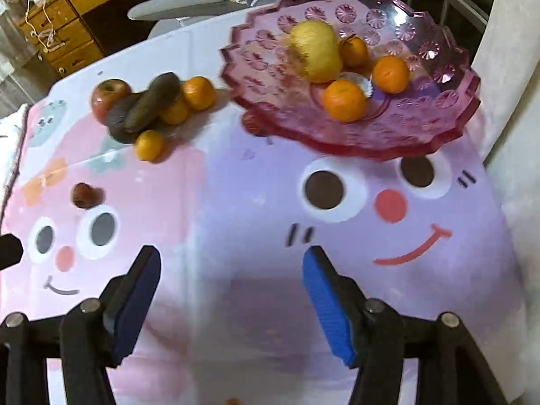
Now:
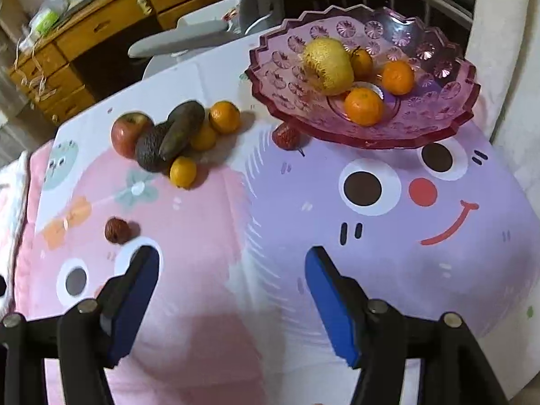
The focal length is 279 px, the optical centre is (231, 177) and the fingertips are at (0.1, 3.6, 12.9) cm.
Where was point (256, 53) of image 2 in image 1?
[237, 31]
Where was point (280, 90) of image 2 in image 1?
[256, 72]
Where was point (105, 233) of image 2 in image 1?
[72, 196]
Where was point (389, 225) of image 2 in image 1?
[343, 235]
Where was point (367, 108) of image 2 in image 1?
[344, 103]
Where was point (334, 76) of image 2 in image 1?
[317, 63]
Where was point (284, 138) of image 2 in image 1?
[251, 123]
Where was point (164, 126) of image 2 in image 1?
[135, 99]
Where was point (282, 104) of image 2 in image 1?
[252, 88]
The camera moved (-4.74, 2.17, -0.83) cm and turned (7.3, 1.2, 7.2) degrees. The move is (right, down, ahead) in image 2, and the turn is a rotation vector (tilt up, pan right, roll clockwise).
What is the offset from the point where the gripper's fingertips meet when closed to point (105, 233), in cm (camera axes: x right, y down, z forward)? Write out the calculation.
In image 1: (72, 196)
Lens distortion: too large to triangulate
Estimated depth ~ 30.3 cm
Right of the camera ~ -15.0 cm
Down from the camera ~ 6.6 cm
From the fingertips = (right, down, depth) - fingertips = (-15.0, 6.6, 30.3) - (0.1, 3.6, 12.9) = (-15.1, 3.0, 17.4) cm
Between the fingers? no
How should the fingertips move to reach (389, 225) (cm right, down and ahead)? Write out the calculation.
In image 1: (343, 235)
Lens distortion: too large to triangulate
Estimated depth ~ 23.1 cm
Right of the camera ~ 14.8 cm
Down from the camera ~ 4.5 cm
From the fingertips = (right, down, depth) - fingertips = (14.8, 4.5, 23.1) - (0.1, 3.6, 12.9) = (14.7, 0.9, 10.2) cm
Between the fingers? no
